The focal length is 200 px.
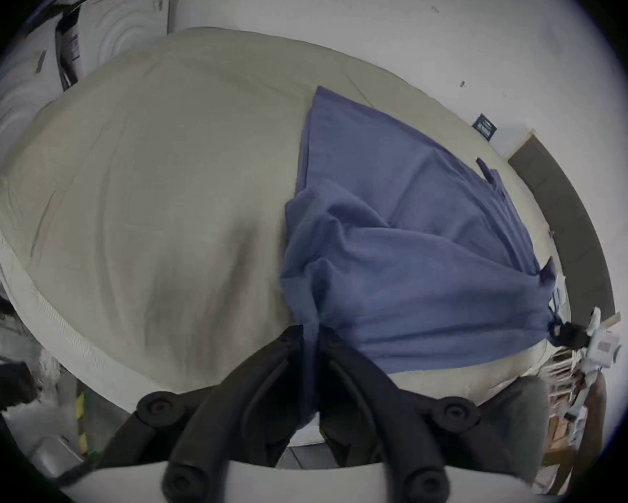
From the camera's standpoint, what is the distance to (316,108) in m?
0.227

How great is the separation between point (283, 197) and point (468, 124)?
1345mm

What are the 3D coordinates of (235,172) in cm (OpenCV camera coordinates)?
(-6.6, -6.7, 15.3)

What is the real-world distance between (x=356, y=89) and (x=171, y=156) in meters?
0.367

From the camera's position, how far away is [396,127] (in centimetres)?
26.4

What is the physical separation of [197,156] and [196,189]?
0.127 feet

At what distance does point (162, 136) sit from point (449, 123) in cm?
81.1

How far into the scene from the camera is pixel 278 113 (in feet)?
0.658

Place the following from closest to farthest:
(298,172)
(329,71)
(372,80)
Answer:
(298,172) → (329,71) → (372,80)

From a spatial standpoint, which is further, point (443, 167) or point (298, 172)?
point (443, 167)

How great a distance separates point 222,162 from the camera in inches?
6.01

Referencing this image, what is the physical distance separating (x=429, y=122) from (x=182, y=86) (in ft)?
1.736

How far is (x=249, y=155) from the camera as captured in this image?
0.164m

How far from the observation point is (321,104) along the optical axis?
0.235 metres

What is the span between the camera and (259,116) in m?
0.189

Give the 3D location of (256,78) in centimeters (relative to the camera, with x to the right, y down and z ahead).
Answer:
(-8.9, -27.0, 22.9)

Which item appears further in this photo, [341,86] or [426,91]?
[426,91]

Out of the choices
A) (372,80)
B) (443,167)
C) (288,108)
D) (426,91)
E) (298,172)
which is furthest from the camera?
(426,91)

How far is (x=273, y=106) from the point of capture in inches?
8.00

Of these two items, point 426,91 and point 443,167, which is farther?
point 426,91

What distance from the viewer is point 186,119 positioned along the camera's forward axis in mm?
159

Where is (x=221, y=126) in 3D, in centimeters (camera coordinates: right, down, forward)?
(-9.5, -12.9, 16.8)

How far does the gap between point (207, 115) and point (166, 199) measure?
11.8 centimetres
